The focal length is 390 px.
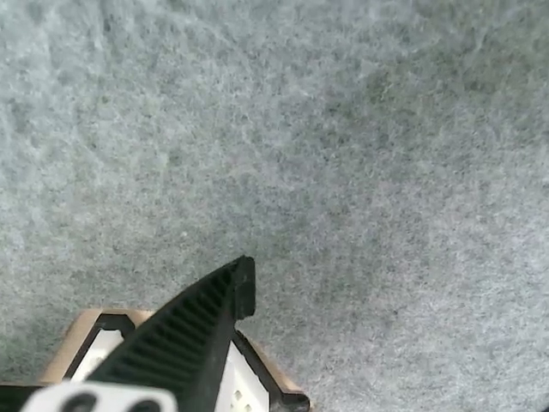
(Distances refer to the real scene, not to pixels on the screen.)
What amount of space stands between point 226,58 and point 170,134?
0.127 feet

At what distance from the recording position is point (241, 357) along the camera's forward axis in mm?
200

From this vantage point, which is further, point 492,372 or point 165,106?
point 492,372

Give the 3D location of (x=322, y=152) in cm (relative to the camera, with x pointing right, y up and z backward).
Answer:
(1.7, 2.3, -16.6)

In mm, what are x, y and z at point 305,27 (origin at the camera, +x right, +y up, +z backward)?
(8, 68, -147)

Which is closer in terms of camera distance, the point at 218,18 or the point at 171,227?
the point at 218,18

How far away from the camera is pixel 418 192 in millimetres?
174

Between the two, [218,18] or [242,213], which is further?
[242,213]

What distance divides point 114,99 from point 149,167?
30 mm

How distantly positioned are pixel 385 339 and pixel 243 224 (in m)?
0.099

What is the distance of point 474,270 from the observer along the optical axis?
190mm

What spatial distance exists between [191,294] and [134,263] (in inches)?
3.43

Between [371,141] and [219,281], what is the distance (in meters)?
0.089

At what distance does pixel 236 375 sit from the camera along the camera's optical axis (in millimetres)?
196

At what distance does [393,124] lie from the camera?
0.162m

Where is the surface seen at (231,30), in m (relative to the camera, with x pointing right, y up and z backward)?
(-0.020, 0.067, -0.147)

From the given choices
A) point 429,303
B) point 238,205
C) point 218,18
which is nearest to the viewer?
point 218,18

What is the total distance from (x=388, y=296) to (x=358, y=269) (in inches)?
0.90

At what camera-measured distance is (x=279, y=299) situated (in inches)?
7.59

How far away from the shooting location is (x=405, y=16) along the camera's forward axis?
0.147 meters

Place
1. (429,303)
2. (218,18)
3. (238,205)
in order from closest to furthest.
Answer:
1. (218,18)
2. (238,205)
3. (429,303)

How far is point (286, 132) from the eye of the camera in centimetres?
16.2

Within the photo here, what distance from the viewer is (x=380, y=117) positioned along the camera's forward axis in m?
0.161
